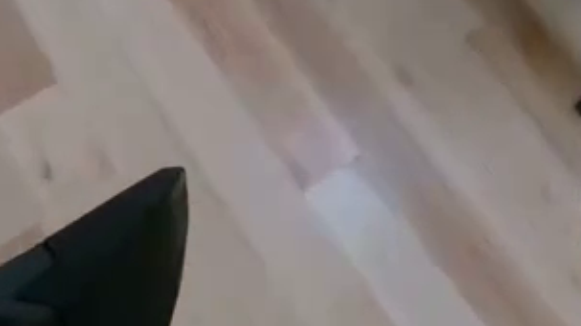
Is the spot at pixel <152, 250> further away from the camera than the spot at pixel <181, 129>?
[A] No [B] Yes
A
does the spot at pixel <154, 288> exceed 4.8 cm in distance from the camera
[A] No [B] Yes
B
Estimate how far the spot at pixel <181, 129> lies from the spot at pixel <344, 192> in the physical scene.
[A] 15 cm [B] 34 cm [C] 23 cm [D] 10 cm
D
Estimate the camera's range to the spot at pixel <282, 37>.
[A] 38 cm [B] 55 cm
A
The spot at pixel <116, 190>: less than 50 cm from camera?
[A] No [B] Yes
B
